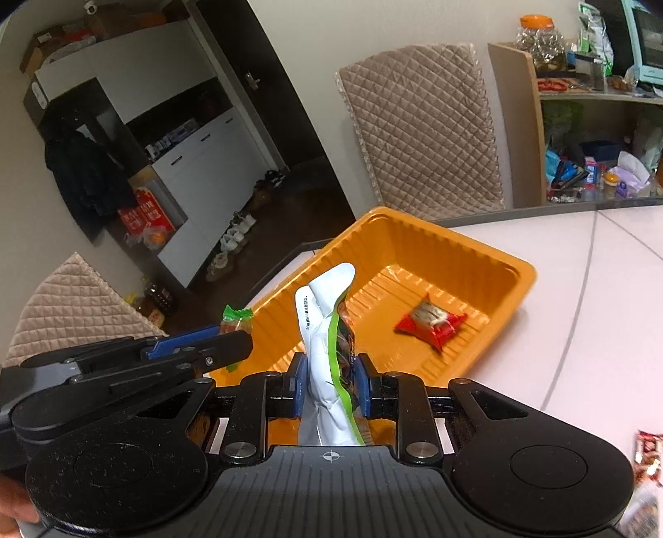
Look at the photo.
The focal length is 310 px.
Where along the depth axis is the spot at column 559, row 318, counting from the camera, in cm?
about 24.4 centimeters
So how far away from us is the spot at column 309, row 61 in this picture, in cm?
about 91.4 centimeters
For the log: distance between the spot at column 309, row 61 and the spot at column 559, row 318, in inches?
about 44.4 inches
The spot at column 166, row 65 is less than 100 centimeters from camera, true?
no
